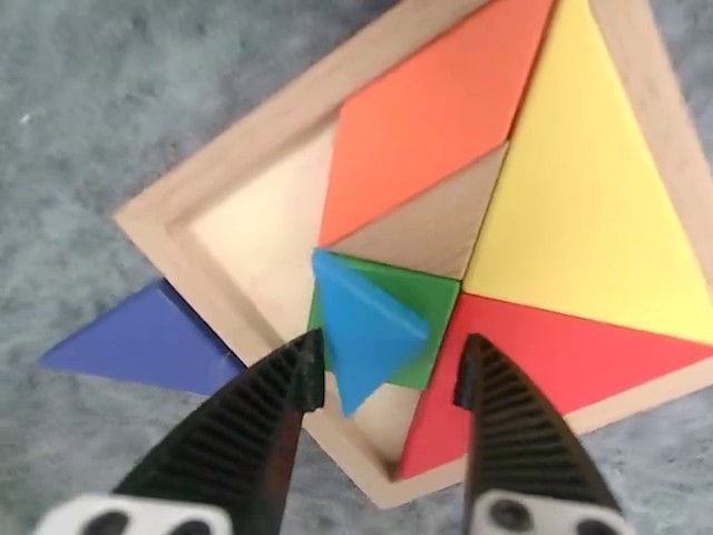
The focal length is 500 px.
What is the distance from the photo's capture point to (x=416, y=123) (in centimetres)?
10.9

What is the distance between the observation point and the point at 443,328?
0.130 meters

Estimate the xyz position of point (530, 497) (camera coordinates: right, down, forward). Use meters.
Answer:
(0.027, 0.035, 0.076)

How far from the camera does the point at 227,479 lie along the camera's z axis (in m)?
0.082

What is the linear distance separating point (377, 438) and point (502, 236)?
3.23 inches

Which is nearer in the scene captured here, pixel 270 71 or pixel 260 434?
pixel 260 434

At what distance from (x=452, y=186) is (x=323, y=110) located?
34mm

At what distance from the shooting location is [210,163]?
121 mm

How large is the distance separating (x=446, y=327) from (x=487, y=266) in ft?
0.063

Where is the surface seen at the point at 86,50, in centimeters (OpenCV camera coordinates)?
(-5.8, -4.6, 11.1)

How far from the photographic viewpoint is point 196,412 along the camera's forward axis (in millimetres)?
93

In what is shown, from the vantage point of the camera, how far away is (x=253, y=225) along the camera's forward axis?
0.131 metres

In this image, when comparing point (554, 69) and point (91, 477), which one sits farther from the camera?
point (91, 477)

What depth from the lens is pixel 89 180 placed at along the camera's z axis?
0.127m

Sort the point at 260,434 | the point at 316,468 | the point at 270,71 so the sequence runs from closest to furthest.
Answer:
the point at 260,434
the point at 270,71
the point at 316,468

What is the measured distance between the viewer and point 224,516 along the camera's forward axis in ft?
0.237

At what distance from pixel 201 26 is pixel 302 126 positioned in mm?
29

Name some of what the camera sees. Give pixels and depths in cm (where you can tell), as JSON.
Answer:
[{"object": "green square", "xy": [429, 302], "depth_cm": 12.7}, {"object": "red triangle", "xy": [535, 369]}, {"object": "light blue triangle", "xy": [368, 328]}, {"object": "orange parallelogram", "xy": [429, 124], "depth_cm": 10.9}, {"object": "square wooden tray", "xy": [240, 138], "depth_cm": 11.7}, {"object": "dark blue triangle", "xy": [146, 340], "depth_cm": 14.6}]
